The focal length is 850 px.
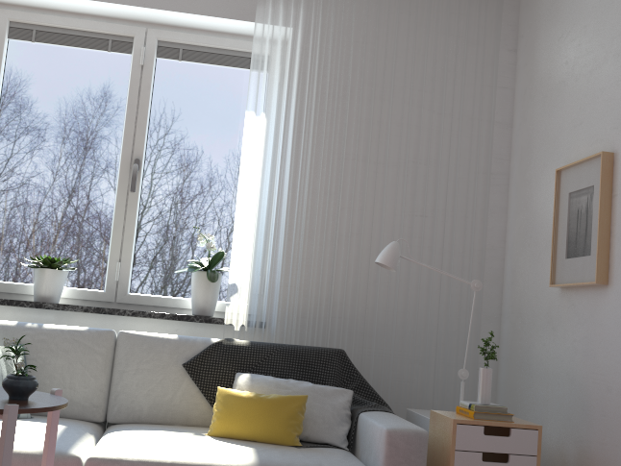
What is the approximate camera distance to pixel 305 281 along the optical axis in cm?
417

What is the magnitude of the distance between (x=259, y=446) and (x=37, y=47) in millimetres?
2450

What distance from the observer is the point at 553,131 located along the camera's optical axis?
13.0 ft

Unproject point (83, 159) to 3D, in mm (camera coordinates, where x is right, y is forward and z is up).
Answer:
(-1177, 4404, 378)

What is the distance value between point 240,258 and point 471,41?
165 centimetres

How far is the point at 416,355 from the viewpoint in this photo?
4249 millimetres

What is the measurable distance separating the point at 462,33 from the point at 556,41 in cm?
55

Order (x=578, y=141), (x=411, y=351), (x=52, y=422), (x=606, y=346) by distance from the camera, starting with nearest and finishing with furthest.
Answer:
(x=52, y=422)
(x=606, y=346)
(x=578, y=141)
(x=411, y=351)

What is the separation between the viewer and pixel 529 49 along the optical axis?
4.37 meters

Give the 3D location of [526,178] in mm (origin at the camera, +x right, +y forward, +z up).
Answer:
(1073, 4237, 273)

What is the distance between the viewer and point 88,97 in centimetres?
444

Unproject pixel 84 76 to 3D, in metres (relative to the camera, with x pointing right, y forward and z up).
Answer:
(-1.18, 4.44, 0.82)

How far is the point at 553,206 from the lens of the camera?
3.89 meters

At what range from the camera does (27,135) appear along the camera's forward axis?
4377mm

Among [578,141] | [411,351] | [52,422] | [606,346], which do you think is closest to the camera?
[52,422]

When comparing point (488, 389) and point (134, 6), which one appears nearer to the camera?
point (488, 389)

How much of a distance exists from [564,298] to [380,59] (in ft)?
5.05

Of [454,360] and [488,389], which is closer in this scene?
[488,389]

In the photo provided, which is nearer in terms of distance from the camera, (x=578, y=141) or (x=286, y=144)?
(x=578, y=141)

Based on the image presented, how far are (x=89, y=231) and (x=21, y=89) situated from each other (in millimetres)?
815

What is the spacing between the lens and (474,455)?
317 cm

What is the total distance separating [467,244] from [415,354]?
61 centimetres

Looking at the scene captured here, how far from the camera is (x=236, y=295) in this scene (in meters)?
4.14
